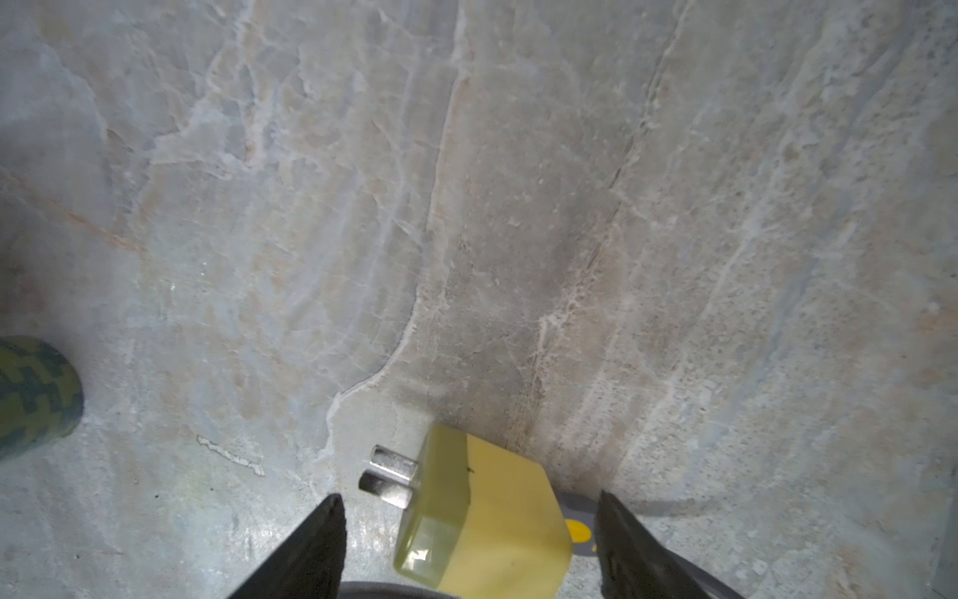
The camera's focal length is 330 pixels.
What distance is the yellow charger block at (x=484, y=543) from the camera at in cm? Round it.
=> 9 centimeters
